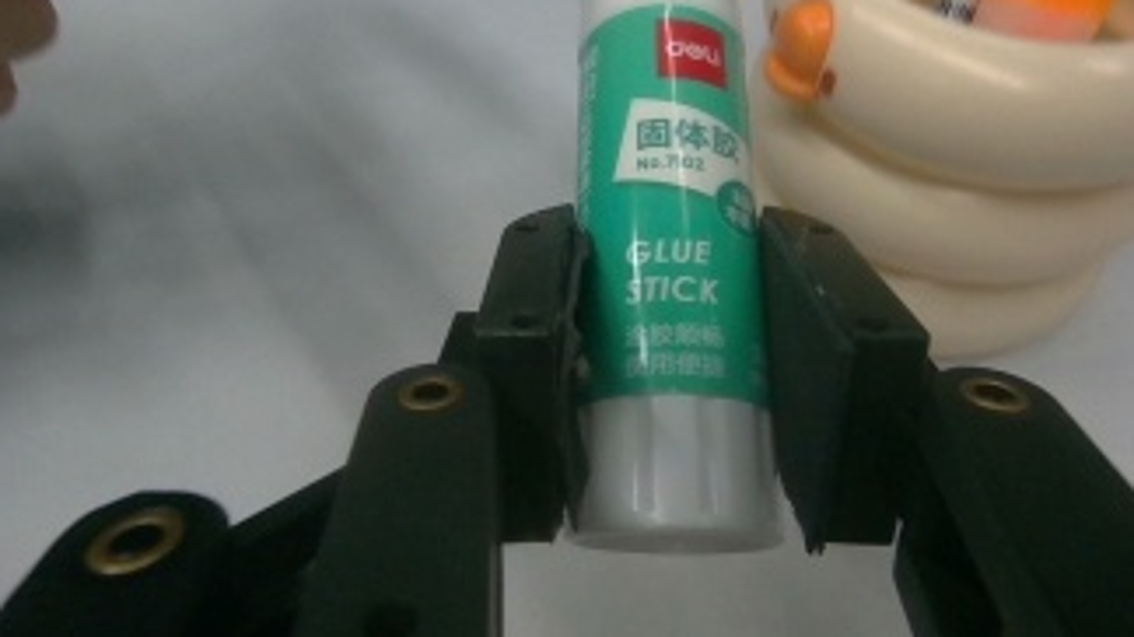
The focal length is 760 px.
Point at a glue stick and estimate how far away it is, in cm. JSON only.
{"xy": [677, 428], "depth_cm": 7.1}
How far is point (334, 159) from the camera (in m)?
0.27
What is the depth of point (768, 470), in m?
0.07
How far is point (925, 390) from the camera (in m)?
0.06
